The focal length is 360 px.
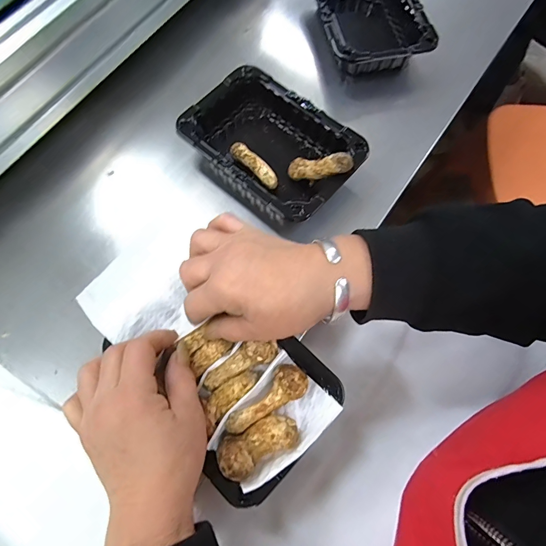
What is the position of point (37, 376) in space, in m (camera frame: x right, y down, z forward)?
(-0.226, 0.099, 0.342)

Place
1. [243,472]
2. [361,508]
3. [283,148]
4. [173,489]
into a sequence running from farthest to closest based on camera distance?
[283,148]
[361,508]
[243,472]
[173,489]

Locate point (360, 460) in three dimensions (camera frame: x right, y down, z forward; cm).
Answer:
(8.1, 17.3, 32.9)

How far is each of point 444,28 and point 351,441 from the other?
78.5cm

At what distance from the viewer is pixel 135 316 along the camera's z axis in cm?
31.5

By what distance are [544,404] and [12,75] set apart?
0.735 metres

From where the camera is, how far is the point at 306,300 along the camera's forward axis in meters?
0.245

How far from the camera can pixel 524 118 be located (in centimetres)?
65.3

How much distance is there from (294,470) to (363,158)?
324mm

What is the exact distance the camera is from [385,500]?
294 millimetres

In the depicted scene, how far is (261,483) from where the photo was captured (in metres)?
0.269

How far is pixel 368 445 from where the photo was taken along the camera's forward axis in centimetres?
33.6

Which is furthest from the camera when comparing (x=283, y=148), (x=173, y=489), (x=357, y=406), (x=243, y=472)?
(x=283, y=148)

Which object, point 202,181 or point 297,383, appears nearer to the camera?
point 297,383

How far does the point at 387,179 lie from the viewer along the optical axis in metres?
0.411

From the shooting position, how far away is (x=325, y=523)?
30.0 centimetres

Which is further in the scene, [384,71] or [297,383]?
[384,71]

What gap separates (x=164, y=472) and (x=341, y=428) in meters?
0.195

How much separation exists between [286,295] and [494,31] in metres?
0.730

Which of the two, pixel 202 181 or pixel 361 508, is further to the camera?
pixel 202 181

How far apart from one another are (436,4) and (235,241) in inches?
29.08

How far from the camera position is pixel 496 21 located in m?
0.637

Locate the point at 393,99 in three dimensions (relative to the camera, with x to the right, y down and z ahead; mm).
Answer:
(156, -223, 458)
